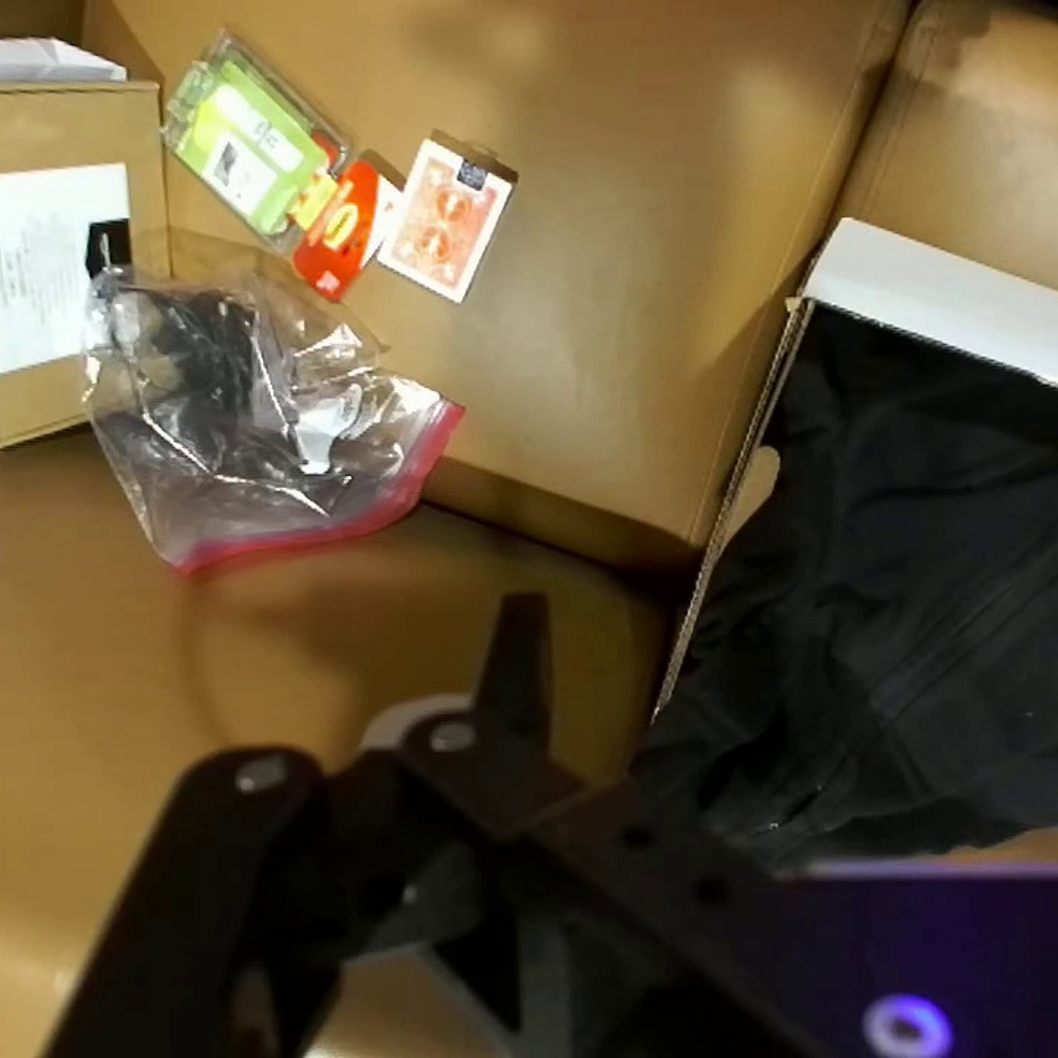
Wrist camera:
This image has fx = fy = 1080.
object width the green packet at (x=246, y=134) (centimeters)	11.7
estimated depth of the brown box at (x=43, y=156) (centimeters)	71.7
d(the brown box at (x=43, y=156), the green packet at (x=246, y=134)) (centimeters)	13.4
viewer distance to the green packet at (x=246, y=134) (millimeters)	781
